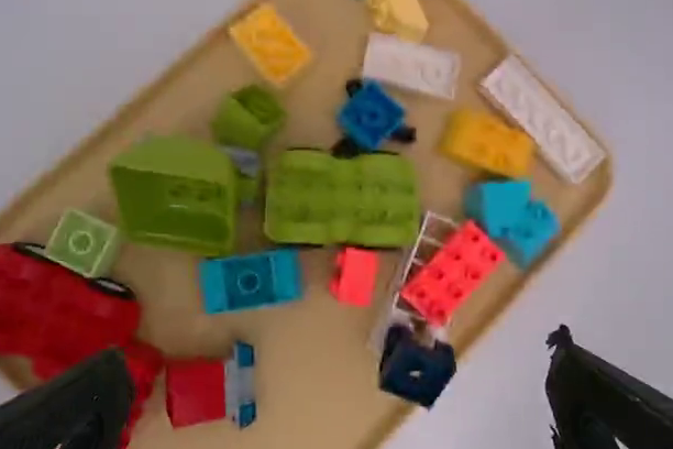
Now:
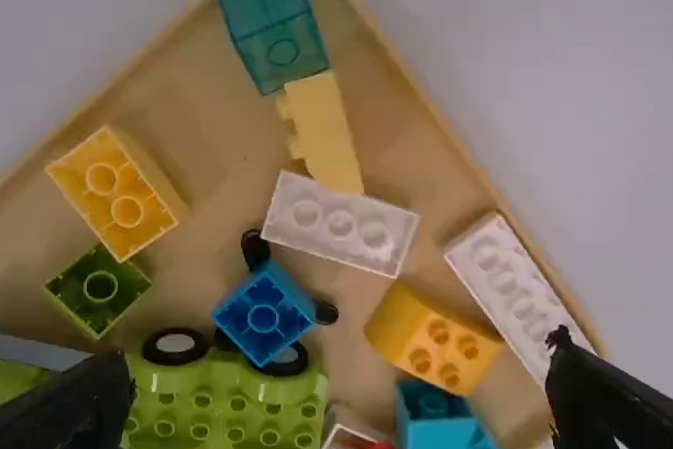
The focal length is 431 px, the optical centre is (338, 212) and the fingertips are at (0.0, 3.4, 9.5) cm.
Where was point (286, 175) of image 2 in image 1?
[374, 34]
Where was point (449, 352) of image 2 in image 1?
[499, 144]
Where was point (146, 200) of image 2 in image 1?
[290, 48]
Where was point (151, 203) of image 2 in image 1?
[293, 49]
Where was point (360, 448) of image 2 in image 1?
[446, 233]
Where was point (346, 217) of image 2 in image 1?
[415, 61]
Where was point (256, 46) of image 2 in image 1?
out of view
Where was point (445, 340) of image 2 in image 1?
[495, 137]
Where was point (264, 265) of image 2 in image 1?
[368, 83]
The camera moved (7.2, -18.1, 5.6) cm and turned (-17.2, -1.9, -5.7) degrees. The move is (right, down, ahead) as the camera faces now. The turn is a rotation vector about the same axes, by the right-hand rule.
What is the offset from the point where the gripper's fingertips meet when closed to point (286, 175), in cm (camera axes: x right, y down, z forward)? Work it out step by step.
Match in image 1: (374, 34)
Lens distortion: small
With the camera's turn undone = (374, 34) rotated by (17.2, 1.9, 5.7) degrees = (426, -139)
Disparity in y = -139 − 175 = -314 px
Pixels from centre = -139 − 212 = -351 px
Depth = (focal length × move down − pixels from centre × move ahead) ÷ disparity = (431 × (-18.1) − (-351) × 5.6) ÷ (-314) = (-7801.1 − (-1965.6)) ÷ (-314) = -5835.5 ÷ (-314) = 18.6 cm
Right of the camera = (x − centre x) × depth ÷ focal length = (286 − 338) × 18.6 ÷ 431 = -2.2 cm
Down from the camera = (y − centre y) × depth ÷ focal length = (175 − 212) × 18.6 ÷ 431 = -1.6 cm
From the fingertips = (right, down, depth) − fingertips = (-2.2, -1.6, 18.6) − (0.0, 3.4, 9.5) = (-2.2, -5.0, 9.1) cm
Between the fingers? no
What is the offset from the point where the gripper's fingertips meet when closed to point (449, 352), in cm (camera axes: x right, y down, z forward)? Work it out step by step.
Match in image 1: (499, 144)
Lens distortion: small
With the camera's turn undone = (499, 144) rotated by (17.2, 1.9, 5.7) degrees = (545, 18)
Disparity in y = 18 − 352 = -334 px
Pixels from centre = 18 − 212 = -194 px
Depth = (focal length × move down − pixels from centre × move ahead) ÷ disparity = (431 × (-18.1) − (-194) × 5.6) ÷ (-334) = (-7801.1 − (-1086.4)) ÷ (-334) = -6714.7 ÷ (-334) = 20.1 cm
Right of the camera = (x − centre x) × depth ÷ focal length = (449 − 338) × 20.1 ÷ 431 = 5.2 cm
Down from the camera = (y − centre y) × depth ÷ focal length = (352 − 212) × 20.1 ÷ 431 = 6.5 cm
From the fingertips = (right, down, depth) − fingertips = (5.2, 6.5, 20.1) − (0.0, 3.4, 9.5) = (5.2, 3.1, 10.6) cm
Between the fingers? no
